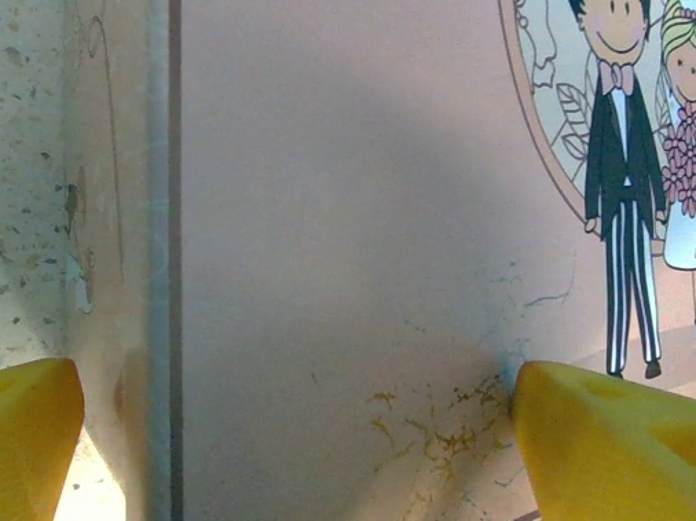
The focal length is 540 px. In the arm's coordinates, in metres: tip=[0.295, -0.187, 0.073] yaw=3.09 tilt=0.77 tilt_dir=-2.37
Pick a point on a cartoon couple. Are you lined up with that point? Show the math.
Cartoon couple: pixel (647, 125)
Spot straight below the gripper: (294, 389)
Gap right in the image ≈ 0.076 m
Gap up in the image ≈ 0.051 m
Image right, in the arm's axes = (cos(yaw), sin(yaw)) = (cos(3.09), sin(3.09)) = (-0.999, 0.052)
Image up, in the arm's axes = (-sin(yaw), cos(yaw)) = (-0.052, -0.999)
Move = gap right × image right + gap up × image up = 0.076 × (-0.999, 0.052) + 0.051 × (-0.052, -0.999) = (-0.079, -0.047) m
New position = tip + move = (0.295, -0.187) + (-0.079, -0.047) = (0.216, -0.234) m
Distance to move = √((-0.079)² + (-0.047)²) = 0.092 m
Lined up (within 0.02 m)? 0.092 ≥ 0.02, so no
